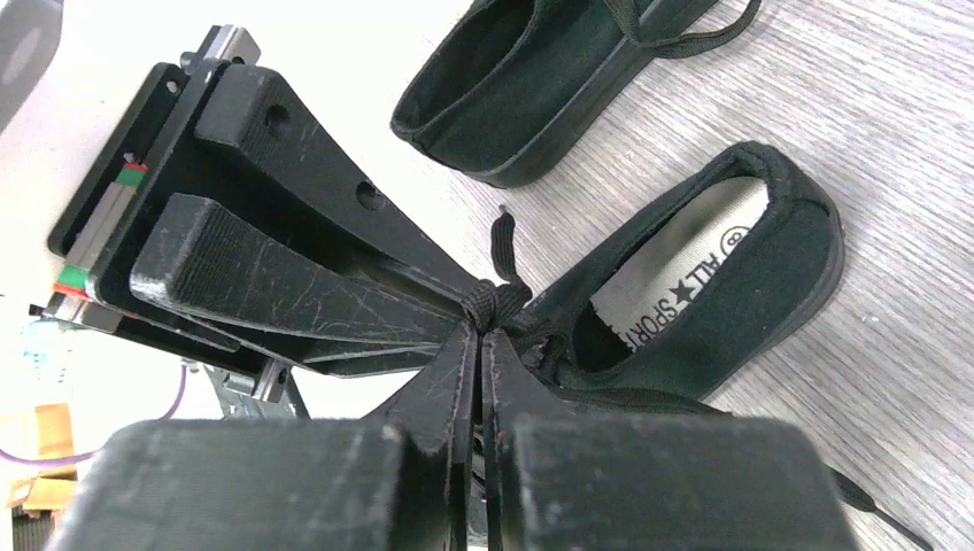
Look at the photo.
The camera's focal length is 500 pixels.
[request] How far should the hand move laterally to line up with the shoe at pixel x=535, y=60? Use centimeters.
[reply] Roughly 2.3 cm to the right for the shoe at pixel x=535, y=60.
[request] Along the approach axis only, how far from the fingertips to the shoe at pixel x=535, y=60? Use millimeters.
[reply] Estimated 134 mm.
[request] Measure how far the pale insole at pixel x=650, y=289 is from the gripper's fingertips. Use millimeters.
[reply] It's 92 mm.
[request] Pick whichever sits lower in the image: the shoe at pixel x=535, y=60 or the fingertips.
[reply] The fingertips are lower in the image.
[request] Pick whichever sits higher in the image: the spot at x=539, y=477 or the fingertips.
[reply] In the image, the fingertips appear higher than the spot at x=539, y=477.
